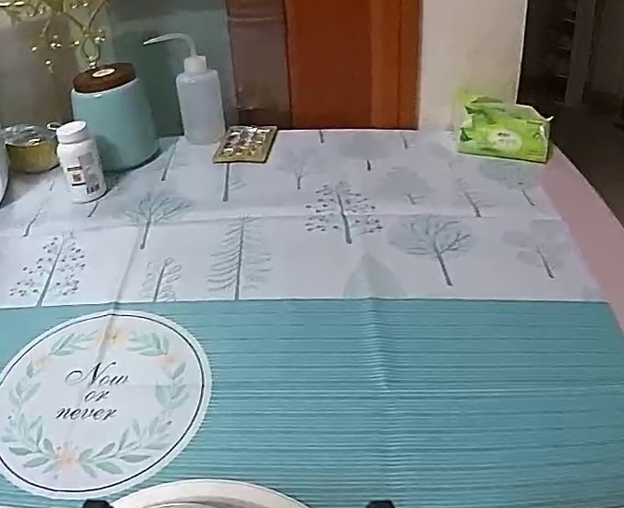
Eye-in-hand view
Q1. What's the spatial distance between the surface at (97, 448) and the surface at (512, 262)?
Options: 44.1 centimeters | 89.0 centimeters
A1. 44.1 centimeters

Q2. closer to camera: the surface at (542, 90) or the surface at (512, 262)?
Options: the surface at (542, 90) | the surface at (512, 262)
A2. the surface at (512, 262)

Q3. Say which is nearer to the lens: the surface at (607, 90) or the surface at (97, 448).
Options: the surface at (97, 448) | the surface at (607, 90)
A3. the surface at (97, 448)

